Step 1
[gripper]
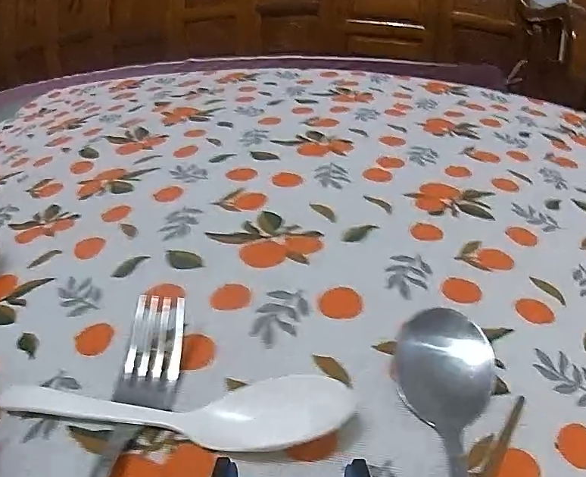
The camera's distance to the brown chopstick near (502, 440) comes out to 152 millimetres.
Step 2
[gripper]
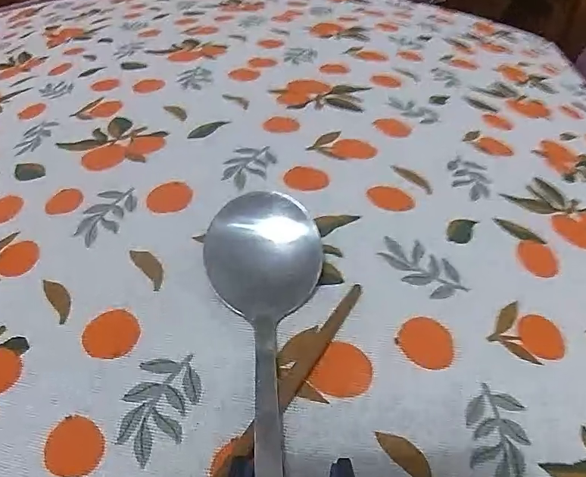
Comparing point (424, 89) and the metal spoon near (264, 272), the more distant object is point (424, 89).
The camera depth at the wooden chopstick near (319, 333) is 155 millimetres.
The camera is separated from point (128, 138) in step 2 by 243 millimetres.
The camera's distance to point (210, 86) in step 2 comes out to 289 millimetres.
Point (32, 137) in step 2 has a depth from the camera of 252 millimetres.
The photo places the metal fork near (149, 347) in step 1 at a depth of 200 millimetres.
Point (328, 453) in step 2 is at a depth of 124 millimetres.
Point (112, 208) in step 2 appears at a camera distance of 200 millimetres.
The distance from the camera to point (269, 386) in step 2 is 138 millimetres.
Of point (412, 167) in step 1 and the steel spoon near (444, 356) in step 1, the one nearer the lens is the steel spoon near (444, 356) in step 1.
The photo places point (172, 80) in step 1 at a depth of 601 millimetres.
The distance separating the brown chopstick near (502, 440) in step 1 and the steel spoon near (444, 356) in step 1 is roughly 40 millimetres.
